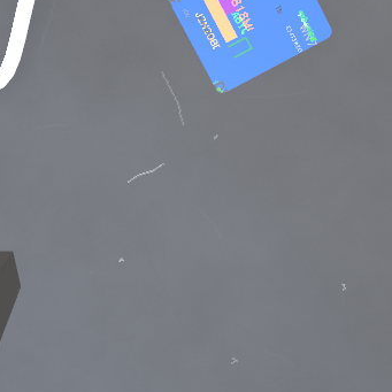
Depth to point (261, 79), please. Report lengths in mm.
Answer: 286 mm
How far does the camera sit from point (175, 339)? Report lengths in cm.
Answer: 32.0 cm
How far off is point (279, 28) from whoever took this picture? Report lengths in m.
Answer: 0.279 m
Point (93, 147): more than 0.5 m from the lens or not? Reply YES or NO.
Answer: NO
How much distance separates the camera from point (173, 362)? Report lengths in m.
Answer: 0.323 m
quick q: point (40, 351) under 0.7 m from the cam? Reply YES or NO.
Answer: YES
